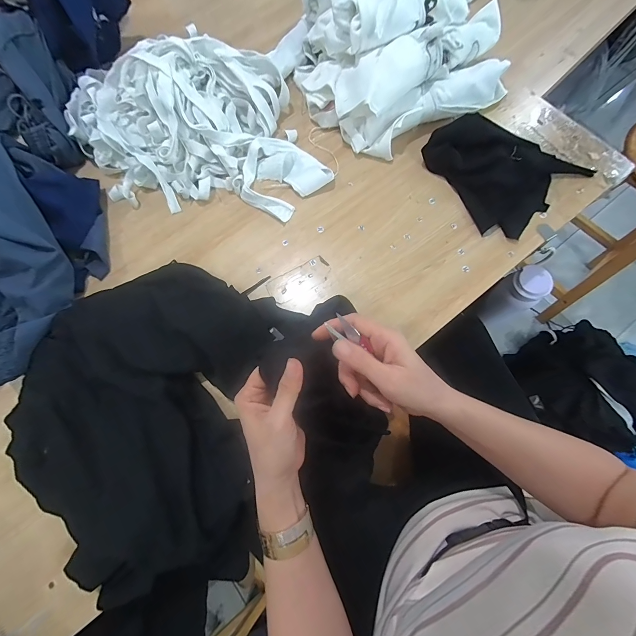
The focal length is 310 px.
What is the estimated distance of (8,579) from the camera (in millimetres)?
441

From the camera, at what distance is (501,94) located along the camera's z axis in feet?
1.897

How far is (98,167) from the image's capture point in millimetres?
610

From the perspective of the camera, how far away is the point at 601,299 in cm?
118.9

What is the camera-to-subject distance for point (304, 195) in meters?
0.565

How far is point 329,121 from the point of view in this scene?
582 mm

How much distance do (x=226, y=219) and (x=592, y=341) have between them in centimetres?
116.9

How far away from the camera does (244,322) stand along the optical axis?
0.483 metres

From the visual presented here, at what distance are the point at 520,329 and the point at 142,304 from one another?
1.280 metres

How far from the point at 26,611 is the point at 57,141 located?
0.738 meters

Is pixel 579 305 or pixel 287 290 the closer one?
pixel 287 290

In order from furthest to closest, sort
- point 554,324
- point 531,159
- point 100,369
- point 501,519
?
point 554,324
point 531,159
point 100,369
point 501,519

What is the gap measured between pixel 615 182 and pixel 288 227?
550 millimetres

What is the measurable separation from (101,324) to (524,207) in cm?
69.6

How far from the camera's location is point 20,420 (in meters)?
0.477

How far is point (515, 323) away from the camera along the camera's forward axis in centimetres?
121.3

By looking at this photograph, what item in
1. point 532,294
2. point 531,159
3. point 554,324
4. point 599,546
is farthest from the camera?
point 554,324

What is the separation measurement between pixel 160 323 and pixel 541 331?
1.281 m

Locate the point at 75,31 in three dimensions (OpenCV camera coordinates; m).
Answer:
(-0.432, -0.511, 0.559)

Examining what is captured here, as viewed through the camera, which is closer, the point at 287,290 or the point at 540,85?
the point at 287,290

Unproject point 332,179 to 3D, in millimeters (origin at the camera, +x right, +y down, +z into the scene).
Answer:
(27, -247, 559)

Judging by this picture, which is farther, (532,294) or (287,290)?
(532,294)

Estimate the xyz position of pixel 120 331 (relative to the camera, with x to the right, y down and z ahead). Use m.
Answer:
(-0.291, 0.020, 0.462)
